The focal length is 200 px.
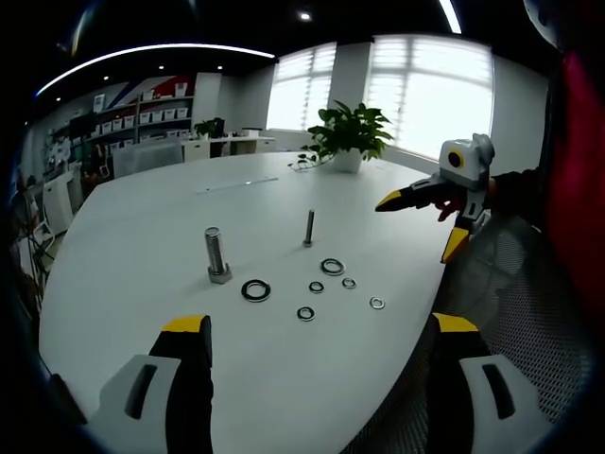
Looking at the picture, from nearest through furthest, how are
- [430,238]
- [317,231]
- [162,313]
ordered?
[162,313] → [317,231] → [430,238]

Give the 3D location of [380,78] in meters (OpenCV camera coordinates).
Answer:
(1.008, -2.303, 2.226)

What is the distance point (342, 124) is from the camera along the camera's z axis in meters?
0.82

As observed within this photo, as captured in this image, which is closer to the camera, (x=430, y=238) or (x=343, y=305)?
(x=343, y=305)

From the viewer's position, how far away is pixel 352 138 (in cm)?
84.6

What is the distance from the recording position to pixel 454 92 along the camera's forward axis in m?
1.59

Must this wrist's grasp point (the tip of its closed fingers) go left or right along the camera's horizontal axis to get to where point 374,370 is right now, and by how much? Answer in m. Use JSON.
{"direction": "right", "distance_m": 0.055}

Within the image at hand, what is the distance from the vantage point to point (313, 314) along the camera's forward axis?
20.9 centimetres

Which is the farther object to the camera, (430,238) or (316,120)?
(316,120)

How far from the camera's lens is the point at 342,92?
2.69 meters

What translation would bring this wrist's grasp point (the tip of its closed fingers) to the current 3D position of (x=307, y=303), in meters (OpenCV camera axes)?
(-0.010, 0.025, 0.108)

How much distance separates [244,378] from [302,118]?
13.807 feet

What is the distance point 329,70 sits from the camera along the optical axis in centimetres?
282.0

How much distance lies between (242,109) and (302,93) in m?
2.50

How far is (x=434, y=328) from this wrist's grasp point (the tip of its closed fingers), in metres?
0.07

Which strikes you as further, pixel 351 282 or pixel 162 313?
pixel 351 282

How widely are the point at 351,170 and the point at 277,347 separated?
91.6 cm

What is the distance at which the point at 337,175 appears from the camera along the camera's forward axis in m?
0.86

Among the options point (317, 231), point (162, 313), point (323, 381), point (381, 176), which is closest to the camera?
point (323, 381)

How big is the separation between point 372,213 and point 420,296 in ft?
0.98

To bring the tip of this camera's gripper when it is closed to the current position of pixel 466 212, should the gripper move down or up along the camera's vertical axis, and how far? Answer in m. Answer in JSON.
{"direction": "up", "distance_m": 0.083}

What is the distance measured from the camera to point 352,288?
25.3 centimetres

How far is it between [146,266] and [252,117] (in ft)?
18.25

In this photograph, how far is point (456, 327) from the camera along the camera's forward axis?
0.07 metres

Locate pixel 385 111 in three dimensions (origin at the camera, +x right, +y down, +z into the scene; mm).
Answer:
(1041, -1743, 2386)

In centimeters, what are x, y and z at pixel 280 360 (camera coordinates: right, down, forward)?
(-3.0, 11.8, 15.4)

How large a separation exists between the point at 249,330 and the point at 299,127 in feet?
13.73
